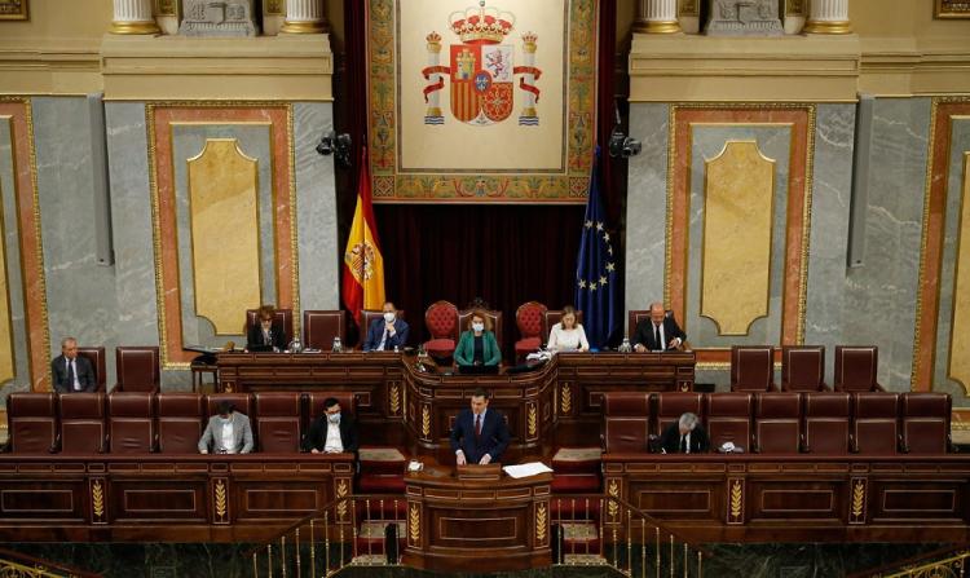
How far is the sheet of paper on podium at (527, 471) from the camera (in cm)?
899.2
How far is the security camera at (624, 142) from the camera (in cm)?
1185.9
